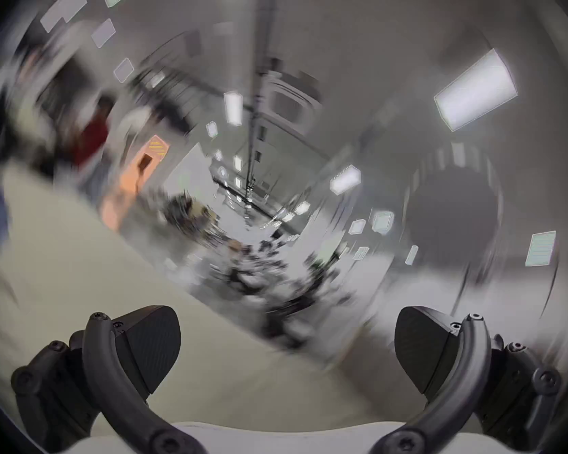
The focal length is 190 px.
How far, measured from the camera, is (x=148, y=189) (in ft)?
20.04

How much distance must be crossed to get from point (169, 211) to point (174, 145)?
2.73m

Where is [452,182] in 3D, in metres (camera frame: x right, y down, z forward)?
(1.195, -0.304, 1.005)

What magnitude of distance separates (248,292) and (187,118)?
638.0 centimetres

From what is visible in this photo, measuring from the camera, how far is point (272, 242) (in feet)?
14.07

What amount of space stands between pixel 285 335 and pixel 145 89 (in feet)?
28.82

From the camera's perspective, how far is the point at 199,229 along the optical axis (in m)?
7.16

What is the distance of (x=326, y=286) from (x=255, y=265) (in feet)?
6.60

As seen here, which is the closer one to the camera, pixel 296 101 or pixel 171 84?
pixel 296 101

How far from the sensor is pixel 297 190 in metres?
8.56

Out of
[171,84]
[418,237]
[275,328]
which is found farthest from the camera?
[171,84]

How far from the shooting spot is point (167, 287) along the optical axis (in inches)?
31.48

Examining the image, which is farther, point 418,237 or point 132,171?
point 132,171

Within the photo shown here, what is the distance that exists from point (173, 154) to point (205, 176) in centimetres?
170.0

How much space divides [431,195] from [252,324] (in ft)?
8.73

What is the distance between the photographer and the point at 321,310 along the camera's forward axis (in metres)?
3.62

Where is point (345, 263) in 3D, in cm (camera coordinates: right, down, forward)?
(133.7, 80.5, 406.6)

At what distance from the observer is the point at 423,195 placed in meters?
1.25

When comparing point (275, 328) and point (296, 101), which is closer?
point (275, 328)

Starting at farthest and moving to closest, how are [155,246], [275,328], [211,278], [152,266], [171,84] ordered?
[171,84], [211,278], [155,246], [275,328], [152,266]

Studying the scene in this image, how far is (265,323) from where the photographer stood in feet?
7.78

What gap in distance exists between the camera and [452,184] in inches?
39.50

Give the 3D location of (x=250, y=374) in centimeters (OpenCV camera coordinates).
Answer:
(-12.0, 52.8, 55.6)
